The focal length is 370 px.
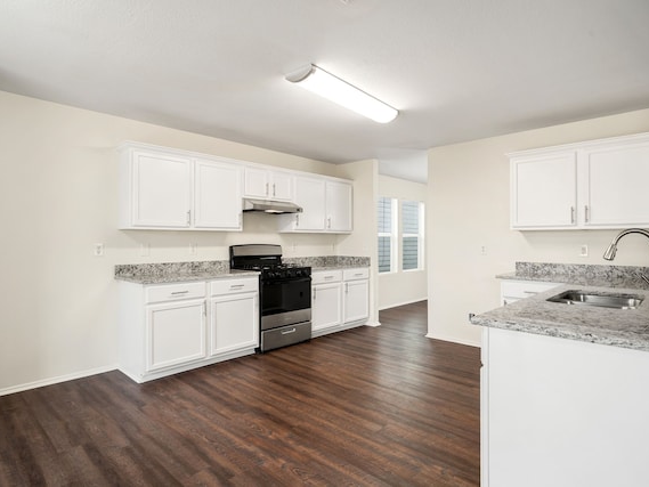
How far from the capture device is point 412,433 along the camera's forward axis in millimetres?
2411

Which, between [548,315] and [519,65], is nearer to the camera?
[548,315]

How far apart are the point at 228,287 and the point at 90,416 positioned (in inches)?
62.9

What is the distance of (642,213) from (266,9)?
3363mm

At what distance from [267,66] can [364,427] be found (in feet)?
8.38

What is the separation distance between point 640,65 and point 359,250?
3752 mm

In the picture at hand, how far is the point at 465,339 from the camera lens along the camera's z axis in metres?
4.53

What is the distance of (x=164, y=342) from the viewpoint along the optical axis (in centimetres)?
340

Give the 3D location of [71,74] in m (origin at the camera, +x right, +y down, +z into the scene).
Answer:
(-1.85, -1.23, 2.73)

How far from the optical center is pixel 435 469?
204 centimetres

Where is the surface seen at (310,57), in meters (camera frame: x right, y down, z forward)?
(-0.09, -1.23, 2.48)

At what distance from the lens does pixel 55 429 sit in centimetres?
249

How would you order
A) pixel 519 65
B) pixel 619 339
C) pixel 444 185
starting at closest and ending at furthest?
pixel 619 339
pixel 519 65
pixel 444 185

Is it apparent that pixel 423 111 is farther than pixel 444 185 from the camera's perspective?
No

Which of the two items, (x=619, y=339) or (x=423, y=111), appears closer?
(x=619, y=339)

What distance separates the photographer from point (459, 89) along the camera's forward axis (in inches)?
118

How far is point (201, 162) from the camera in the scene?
12.9 feet

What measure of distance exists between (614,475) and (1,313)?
4.06 m

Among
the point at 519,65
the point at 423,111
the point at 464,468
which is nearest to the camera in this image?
the point at 464,468

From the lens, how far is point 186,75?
276 centimetres

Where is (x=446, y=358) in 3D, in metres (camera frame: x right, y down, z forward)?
(1.29, 1.22, 3.95)

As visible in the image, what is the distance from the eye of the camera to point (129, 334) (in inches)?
137

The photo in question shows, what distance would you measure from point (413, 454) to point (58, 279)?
323cm
